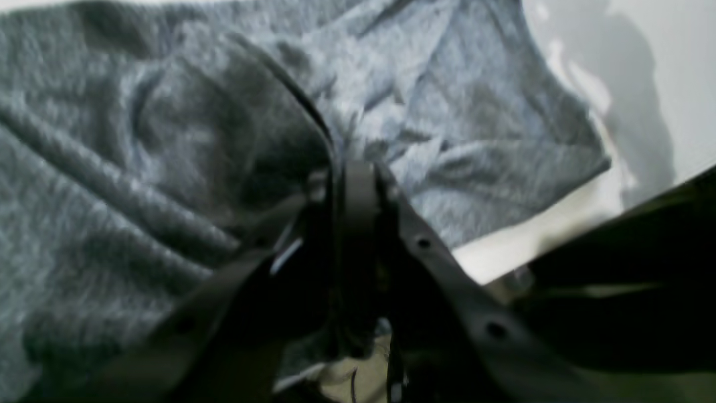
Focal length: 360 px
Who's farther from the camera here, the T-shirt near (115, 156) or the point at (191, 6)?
point at (191, 6)

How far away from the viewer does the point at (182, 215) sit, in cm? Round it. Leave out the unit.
15

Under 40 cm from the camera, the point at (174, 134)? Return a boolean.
true

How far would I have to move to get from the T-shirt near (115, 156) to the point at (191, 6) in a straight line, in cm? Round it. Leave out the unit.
10

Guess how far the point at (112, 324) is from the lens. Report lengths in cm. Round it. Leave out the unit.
13

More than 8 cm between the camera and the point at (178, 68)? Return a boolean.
true

